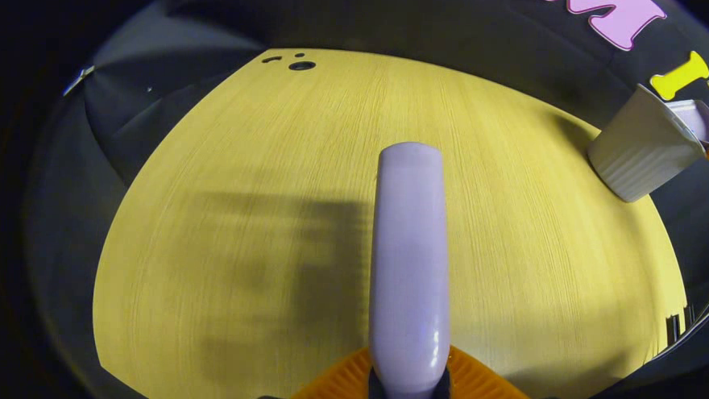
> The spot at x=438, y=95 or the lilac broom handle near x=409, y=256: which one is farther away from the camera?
the spot at x=438, y=95
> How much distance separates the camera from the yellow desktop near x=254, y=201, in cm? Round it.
27cm
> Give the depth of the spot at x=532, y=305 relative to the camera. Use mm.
196mm
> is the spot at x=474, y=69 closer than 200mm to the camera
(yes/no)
no
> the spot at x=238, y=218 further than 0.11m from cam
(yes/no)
yes
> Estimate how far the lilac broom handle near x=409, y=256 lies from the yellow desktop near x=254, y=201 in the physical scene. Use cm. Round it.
21cm
